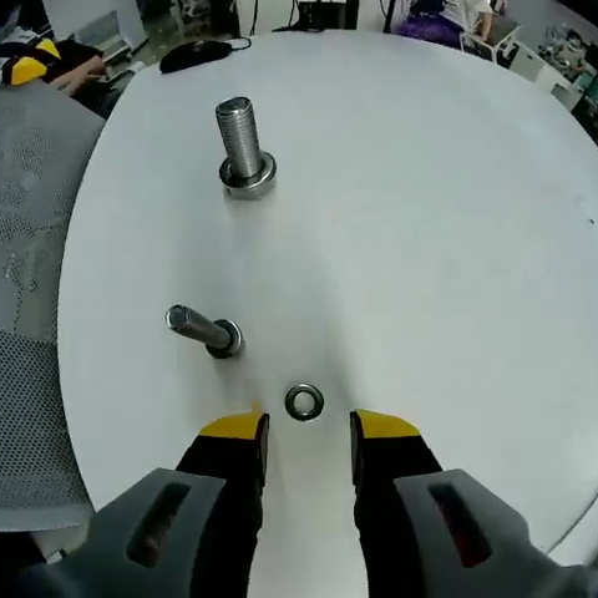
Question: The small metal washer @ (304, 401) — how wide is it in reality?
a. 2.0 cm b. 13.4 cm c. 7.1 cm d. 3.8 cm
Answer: a.

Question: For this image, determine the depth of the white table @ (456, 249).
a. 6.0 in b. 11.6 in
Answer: a.

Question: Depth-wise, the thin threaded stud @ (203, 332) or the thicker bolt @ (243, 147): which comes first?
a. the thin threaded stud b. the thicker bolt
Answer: a.

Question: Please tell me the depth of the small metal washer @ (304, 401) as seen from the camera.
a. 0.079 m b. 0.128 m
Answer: b.

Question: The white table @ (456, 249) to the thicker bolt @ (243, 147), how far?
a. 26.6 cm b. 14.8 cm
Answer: b.

